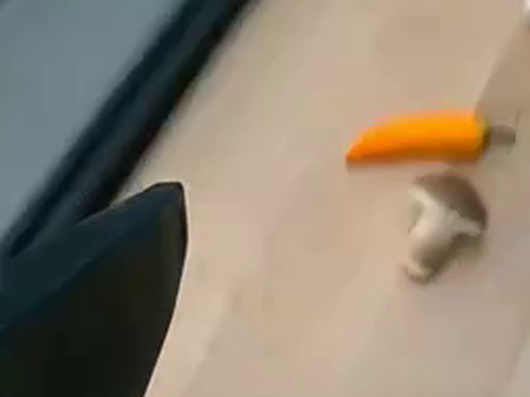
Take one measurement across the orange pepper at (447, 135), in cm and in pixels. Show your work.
Actual size ≈ 6.1 cm
Edge pixels: (352, 138), (511, 134)
Apparent size = √((511 - 352)² + (138 - 134)²) = 159 px
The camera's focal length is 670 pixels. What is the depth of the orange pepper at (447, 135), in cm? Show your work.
Distance = focal length × actual size / apparent size = 670 × 6.1 / 159 = 25.7 cm
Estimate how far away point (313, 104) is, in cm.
27.5
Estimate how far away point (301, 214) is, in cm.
25.2
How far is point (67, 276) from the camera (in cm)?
7.4
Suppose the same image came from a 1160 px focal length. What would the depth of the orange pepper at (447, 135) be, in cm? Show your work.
Distance = focal length × actual size / apparent size = 1160 × 6.1 / 159 = 44.5 cm
